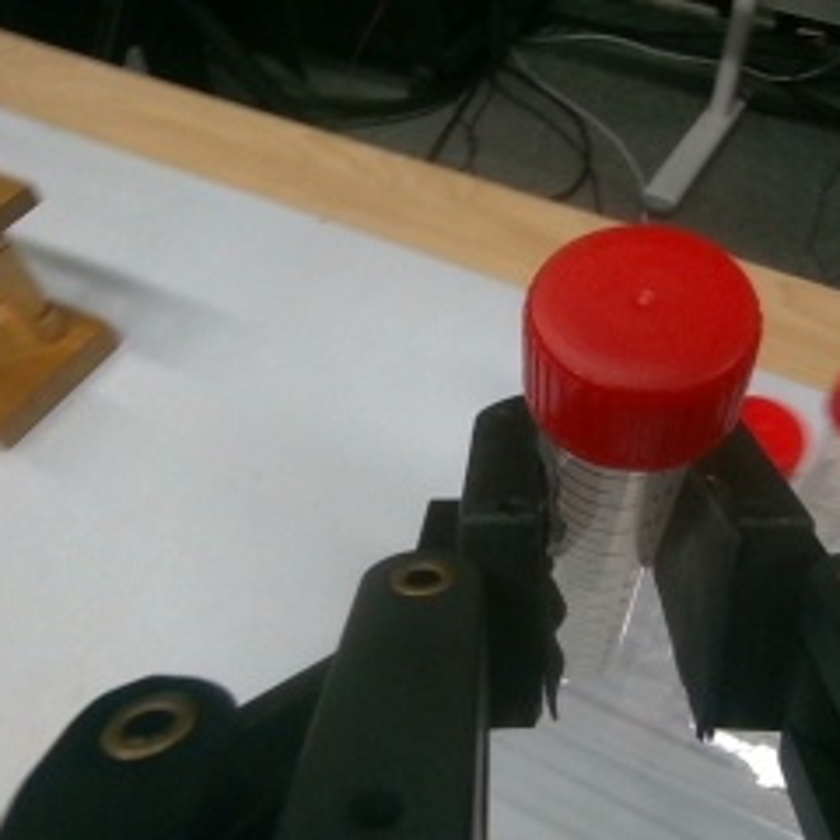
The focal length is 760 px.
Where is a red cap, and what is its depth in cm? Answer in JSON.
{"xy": [645, 306], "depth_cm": 5.6}
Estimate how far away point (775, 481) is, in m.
0.08
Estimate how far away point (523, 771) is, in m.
0.24
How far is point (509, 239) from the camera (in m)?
0.43
